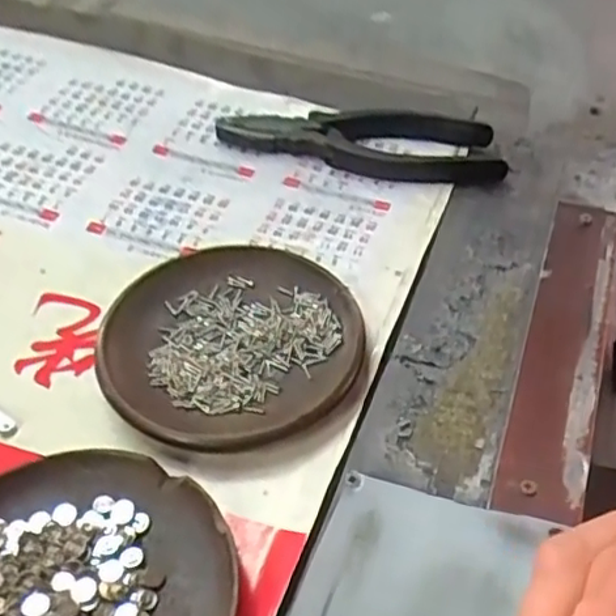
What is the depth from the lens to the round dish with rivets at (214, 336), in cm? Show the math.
Opposite edges: (94, 349), (366, 348)
Physical size across the view ≈ 12.4 cm
Size in the image = sqrt((366 - 94)^2 + (349 - 348)^2) = 272 px
Focal length ≈ 740 px
Depth = focal length * physical size / size in the image = 740 * 12.4 / 272 = 33.7 cm
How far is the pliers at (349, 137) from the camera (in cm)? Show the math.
Opposite edges: (220, 141), (499, 157)
Physical size across the view ≈ 16.3 cm
Size in the image = sqrt((499 - 220)^2 + (157 - 141)^2) = 279 px
Depth = focal length * physical size / size in the image = 740 * 16.3 / 279 = 43.2 cm
